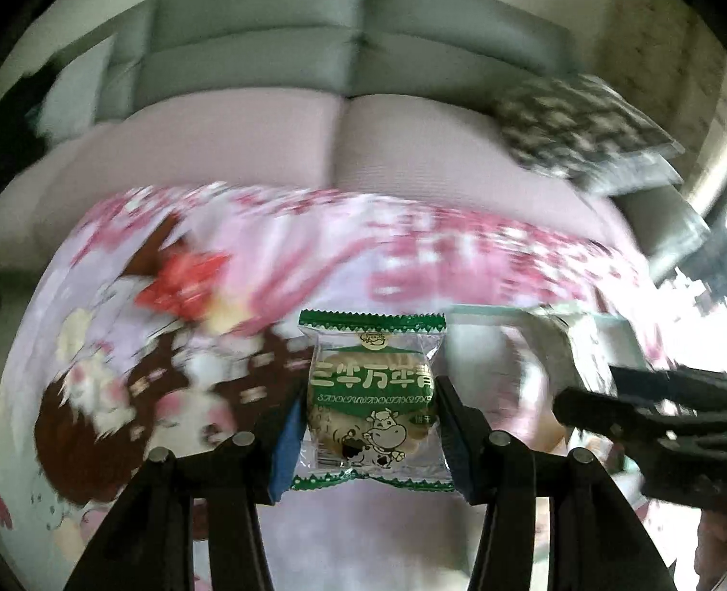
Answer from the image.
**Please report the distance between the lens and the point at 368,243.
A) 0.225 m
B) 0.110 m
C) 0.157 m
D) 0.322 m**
D

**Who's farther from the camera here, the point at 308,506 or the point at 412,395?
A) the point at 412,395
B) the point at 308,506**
B

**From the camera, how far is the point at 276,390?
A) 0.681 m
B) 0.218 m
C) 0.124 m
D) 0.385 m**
B

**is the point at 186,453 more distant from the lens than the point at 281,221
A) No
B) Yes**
A

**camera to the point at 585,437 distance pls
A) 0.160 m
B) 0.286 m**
A

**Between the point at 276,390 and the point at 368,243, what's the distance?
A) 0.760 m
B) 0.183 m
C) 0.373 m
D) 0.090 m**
B

